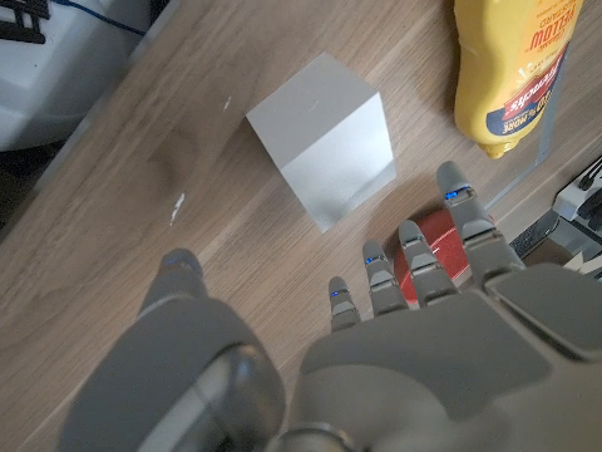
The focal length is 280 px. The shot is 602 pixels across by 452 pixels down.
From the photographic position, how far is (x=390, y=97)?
0.774 ft

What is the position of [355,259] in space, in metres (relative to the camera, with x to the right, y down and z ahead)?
(0.076, 0.043, 0.376)

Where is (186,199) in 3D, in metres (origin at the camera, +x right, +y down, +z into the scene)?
(-0.085, -0.018, 0.215)

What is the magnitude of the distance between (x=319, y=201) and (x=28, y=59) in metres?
0.725

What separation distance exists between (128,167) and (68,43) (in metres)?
0.607

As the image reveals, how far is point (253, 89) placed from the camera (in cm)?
18.8

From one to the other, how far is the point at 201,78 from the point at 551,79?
274mm

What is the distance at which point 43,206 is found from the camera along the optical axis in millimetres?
180

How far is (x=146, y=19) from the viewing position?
24.71 inches

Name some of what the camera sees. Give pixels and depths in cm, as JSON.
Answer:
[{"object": "yellow mustard bottle", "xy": [506, 69], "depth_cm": 20.2}, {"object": "white cube", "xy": [324, 138], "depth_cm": 15.2}]

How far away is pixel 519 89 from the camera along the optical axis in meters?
0.215

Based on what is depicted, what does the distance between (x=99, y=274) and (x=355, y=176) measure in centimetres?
20.5

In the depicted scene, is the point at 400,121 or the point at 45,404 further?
the point at 45,404

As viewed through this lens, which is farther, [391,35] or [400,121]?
[400,121]

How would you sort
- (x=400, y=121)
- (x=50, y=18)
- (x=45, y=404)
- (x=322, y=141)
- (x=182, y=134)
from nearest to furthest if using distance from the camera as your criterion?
(x=322, y=141) → (x=182, y=134) → (x=400, y=121) → (x=45, y=404) → (x=50, y=18)

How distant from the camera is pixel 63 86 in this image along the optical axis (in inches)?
24.61

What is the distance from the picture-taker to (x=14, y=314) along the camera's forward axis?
0.214 m

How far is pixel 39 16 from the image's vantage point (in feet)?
1.837
